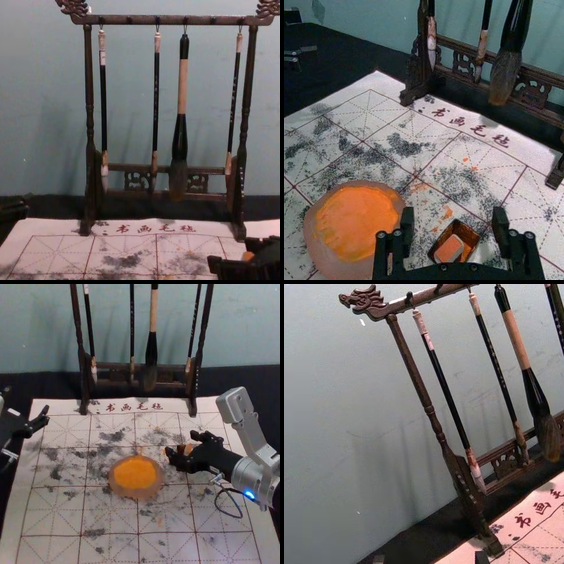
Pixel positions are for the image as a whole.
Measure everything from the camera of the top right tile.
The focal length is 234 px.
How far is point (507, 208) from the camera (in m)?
0.248
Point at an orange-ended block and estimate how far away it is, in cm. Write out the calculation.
Location: (447, 250)
Opposite edges: (442, 244), (456, 259)
Span in pixels = √((456 − 442)² + (259 − 244)²) = 21 px
Actual span ≈ 1.3 cm
Distance = focal length × actual span ÷ span in pixels = 234 × 1.3 ÷ 21 = 14.5 cm
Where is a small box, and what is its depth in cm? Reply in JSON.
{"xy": [460, 227], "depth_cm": 19.3}
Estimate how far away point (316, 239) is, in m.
0.208
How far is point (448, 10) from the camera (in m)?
0.421
